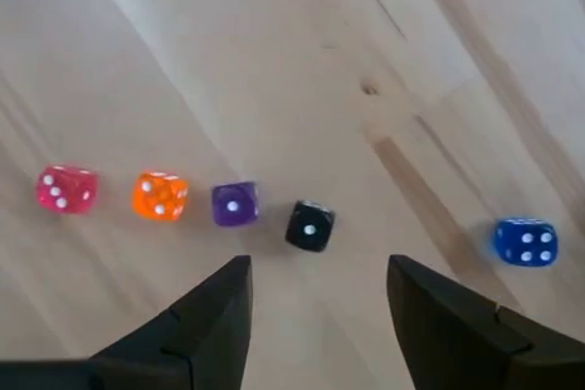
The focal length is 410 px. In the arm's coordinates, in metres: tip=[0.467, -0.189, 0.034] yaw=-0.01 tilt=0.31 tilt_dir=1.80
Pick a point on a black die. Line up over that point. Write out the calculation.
Black die: pixel (310, 225)
Where the gripper would land: (326, 252)
Gap right in the picture ≈ -0.005 m
Gap up in the picture ≈ 0.009 m
Picture right, in the arm's axes = (cos(yaw), sin(yaw)) = (cos(-0.01), sin(-0.01)) = (1.000, -0.010)
Picture up, in the arm's axes = (-sin(yaw), cos(yaw)) = (0.010, 1.000)
Move = gap right × picture right + gap up × picture up = -0.005 × (1.000, -0.010) + 0.009 × (0.010, 1.000) = (-0.005, 0.009) m
Target = tip + move = (0.467, -0.189) + (-0.005, 0.009) = (0.462, -0.180) m
Distance to move = √((-0.005)² + 0.009²) = 0.010 m
Lined up already (within 0.02 m)? 0.010 < 0.02, so yes
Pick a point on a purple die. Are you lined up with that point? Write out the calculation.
Purple die: pixel (233, 205)
Where the gripper would land: (326, 252)
Gap right in the picture ≈ -0.029 m
Gap up in the picture ≈ 0.016 m
Picture right, in the arm's axes = (cos(yaw), sin(yaw)) = (cos(-0.01), sin(-0.01)) = (1.000, -0.010)
Picture up, in the arm's axes = (-sin(yaw), cos(yaw)) = (0.010, 1.000)
Move = gap right × picture right + gap up × picture up = -0.029 × (1.000, -0.010) + 0.016 × (0.010, 1.000) = (-0.029, 0.016) m
Target = tip + move = (0.467, -0.189) + (-0.029, 0.016) = (0.438, -0.173) m
Distance to move = √((-0.029)² + 0.016²) = 0.033 m
Lined up (within 0.02 m)? 0.033 ≥ 0.02, so no
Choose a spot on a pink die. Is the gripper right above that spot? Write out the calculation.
Pink die: pixel (67, 189)
Where the gripper would land: (326, 252)
Gap right in the picture ≈ -0.083 m
Gap up in the picture ≈ 0.020 m
Picture right, in the arm's axes = (cos(yaw), sin(yaw)) = (cos(-0.01), sin(-0.01)) = (1.000, -0.010)
Picture up, in the arm's axes = (-sin(yaw), cos(yaw)) = (0.010, 1.000)
Move = gap right × picture right + gap up × picture up = -0.083 × (1.000, -0.010) + 0.020 × (0.010, 1.000) = (-0.083, 0.021) m
Target = tip + move = (0.467, -0.189) + (-0.083, 0.021) = (0.384, -0.168) m
Distance to move = √((-0.083)² + 0.021²) = 0.086 m
Lined up (within 0.02 m)? 0.086 ≥ 0.02, so no
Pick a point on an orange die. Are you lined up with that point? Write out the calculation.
Orange die: pixel (160, 196)
Where the gripper would land: (326, 252)
Gap right in the picture ≈ -0.053 m
Gap up in the picture ≈ 0.018 m
Picture right, in the arm's axes = (cos(yaw), sin(yaw)) = (cos(-0.01), sin(-0.01)) = (1.000, -0.010)
Picture up, in the arm's axes = (-sin(yaw), cos(yaw)) = (0.010, 1.000)
Move = gap right × picture right + gap up × picture up = -0.053 × (1.000, -0.010) + 0.018 × (0.010, 1.000) = (-0.053, 0.019) m
Target = tip + move = (0.467, -0.189) + (-0.053, 0.019) = (0.414, -0.170) m
Distance to move = √((-0.053)² + 0.019²) = 0.056 m
Lined up (within 0.02 m)? 0.056 ≥ 0.02, so no
